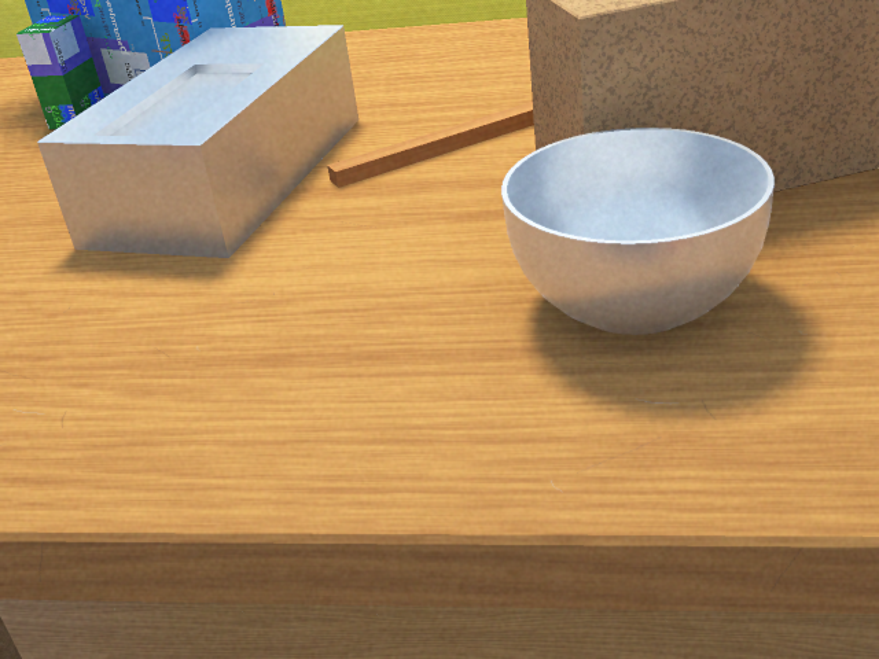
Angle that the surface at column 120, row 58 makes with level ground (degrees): 90
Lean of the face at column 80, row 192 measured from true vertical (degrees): 0
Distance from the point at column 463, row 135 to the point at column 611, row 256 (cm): 21.7
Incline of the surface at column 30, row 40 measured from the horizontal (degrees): 88
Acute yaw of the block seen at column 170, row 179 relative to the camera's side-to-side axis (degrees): 73
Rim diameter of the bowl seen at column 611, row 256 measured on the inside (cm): 9.0
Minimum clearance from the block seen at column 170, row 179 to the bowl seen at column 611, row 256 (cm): 13.5
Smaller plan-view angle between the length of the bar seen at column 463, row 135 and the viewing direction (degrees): 66
